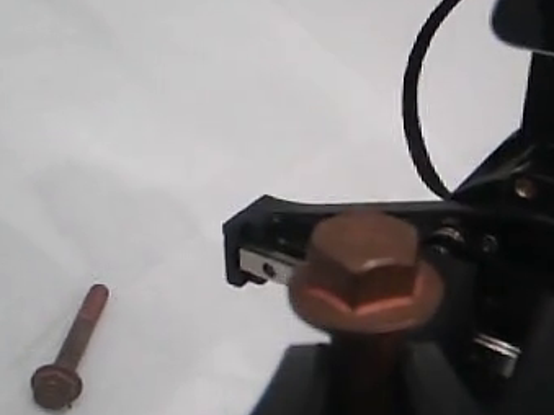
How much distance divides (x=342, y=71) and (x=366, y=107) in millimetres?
53

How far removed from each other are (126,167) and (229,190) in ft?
0.23

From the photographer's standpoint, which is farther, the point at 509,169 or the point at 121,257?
the point at 121,257

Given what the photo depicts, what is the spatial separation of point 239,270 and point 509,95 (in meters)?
0.57

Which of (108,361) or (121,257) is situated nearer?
(108,361)

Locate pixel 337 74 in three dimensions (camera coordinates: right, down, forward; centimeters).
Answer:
(5.7, -12.6, 75.5)

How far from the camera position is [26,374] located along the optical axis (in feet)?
1.14

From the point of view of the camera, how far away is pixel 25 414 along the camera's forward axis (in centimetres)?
33.4

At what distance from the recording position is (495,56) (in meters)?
0.72

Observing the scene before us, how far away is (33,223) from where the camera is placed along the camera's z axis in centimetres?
40.9

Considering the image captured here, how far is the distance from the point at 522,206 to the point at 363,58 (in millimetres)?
623

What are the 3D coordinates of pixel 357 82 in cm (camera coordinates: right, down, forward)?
(7.7, -12.1, 77.1)

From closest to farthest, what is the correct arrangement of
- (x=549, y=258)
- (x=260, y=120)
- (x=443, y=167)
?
1. (x=549, y=258)
2. (x=260, y=120)
3. (x=443, y=167)

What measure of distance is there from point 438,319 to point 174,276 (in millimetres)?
293

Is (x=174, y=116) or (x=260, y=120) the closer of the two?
(x=174, y=116)

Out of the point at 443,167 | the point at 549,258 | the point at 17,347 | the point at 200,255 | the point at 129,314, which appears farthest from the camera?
the point at 443,167

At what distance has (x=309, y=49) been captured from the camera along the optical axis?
0.76m

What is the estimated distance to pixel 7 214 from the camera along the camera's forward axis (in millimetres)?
403

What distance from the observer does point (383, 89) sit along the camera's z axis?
2.562ft

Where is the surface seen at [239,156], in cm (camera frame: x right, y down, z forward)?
(-2.6, -3.5, 55.7)

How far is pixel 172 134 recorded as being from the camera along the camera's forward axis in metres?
0.53

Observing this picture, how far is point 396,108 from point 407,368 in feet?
2.26

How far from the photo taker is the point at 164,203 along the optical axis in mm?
475
